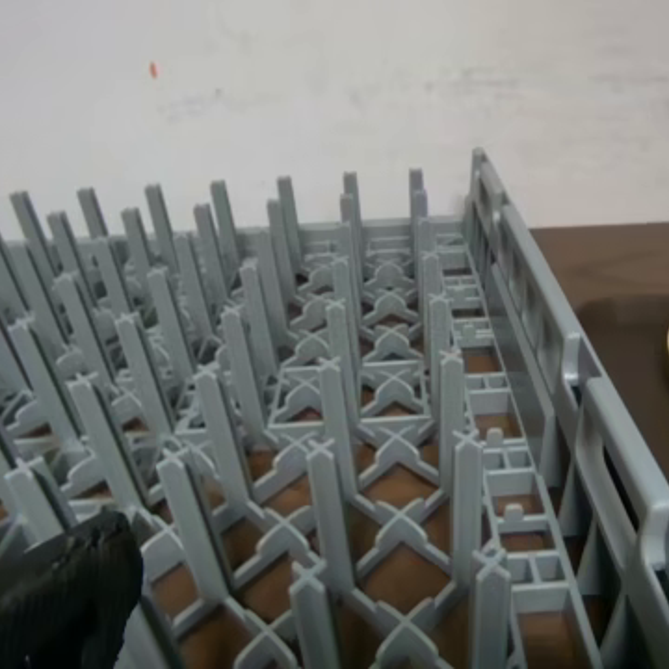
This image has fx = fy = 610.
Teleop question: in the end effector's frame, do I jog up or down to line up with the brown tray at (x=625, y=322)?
down
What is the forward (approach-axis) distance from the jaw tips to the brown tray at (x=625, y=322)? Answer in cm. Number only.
33.4
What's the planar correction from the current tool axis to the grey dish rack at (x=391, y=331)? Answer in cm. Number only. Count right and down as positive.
[-1.6, 10.7]
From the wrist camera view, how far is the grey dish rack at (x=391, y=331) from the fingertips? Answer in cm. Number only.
32.0
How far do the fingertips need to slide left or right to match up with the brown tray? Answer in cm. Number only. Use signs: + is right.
15.6
